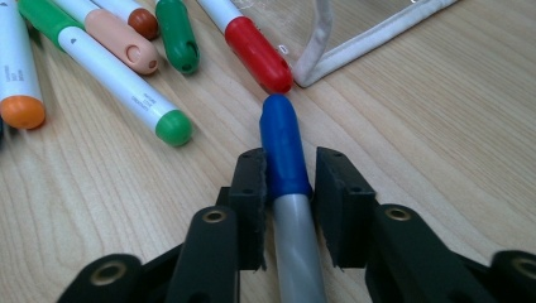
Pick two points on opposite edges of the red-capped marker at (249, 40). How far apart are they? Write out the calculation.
Real size: about 1.6 cm
Edges: (234, 52), (259, 33)
Size in the image = sqrt((259 - 234)^2 + (52 - 33)^2) = 31 px
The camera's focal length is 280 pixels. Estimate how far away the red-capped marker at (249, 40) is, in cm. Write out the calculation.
Depth = focal length * real size / size in the image = 280 * 1.6 / 31 = 14.5 cm
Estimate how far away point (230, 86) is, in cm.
13.9
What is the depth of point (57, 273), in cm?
9.9
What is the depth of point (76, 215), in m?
0.109
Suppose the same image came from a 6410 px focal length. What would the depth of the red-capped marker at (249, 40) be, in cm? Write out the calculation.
Depth = focal length * real size / size in the image = 6410 * 1.6 / 31 = 330.8 cm
